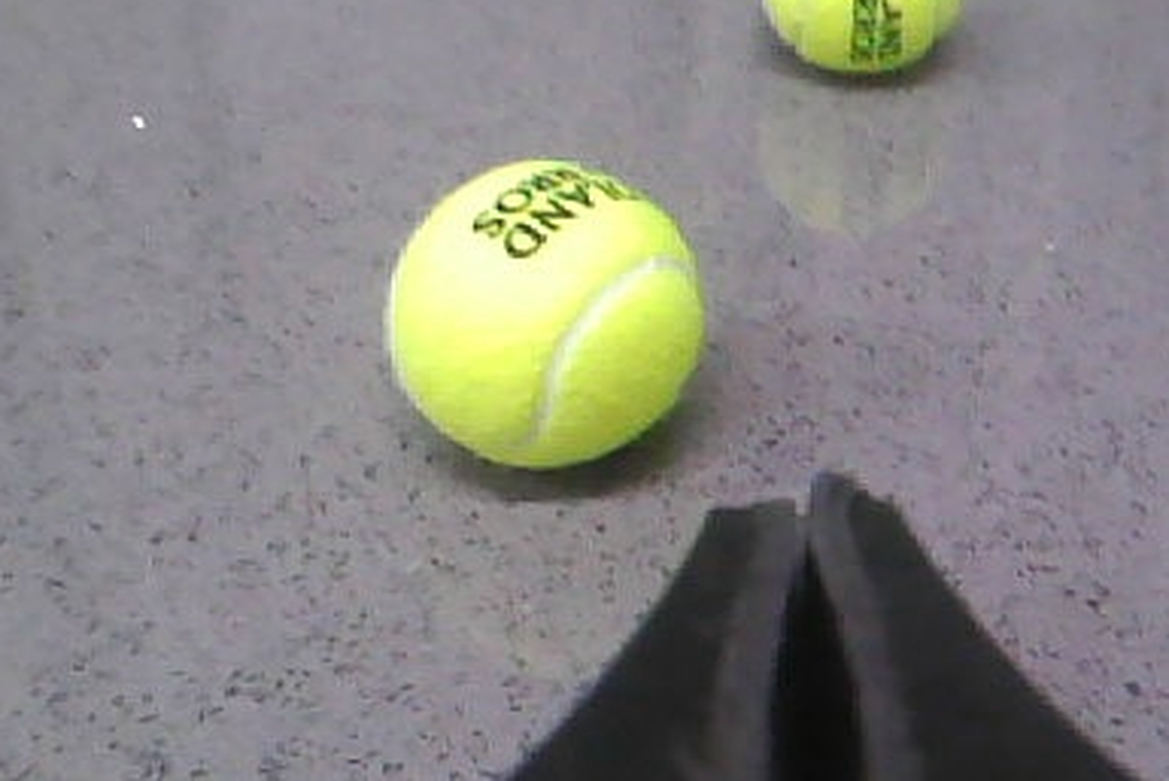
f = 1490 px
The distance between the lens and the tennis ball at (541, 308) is 11.9 in.
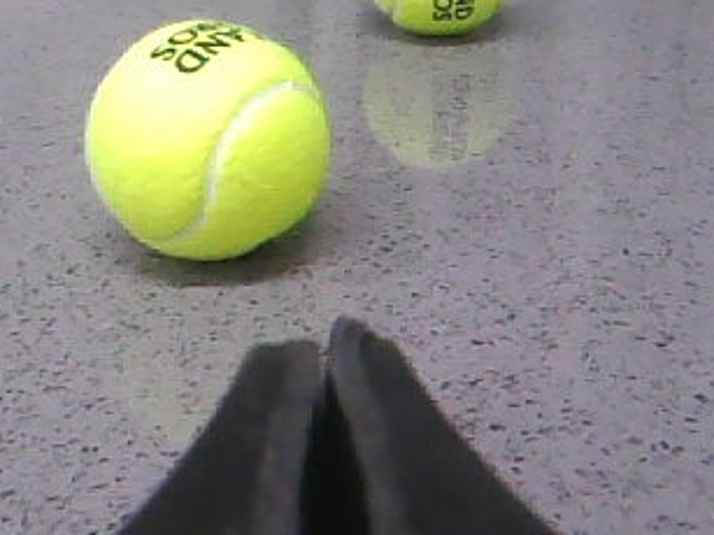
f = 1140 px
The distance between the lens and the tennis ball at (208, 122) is 11.6 in.
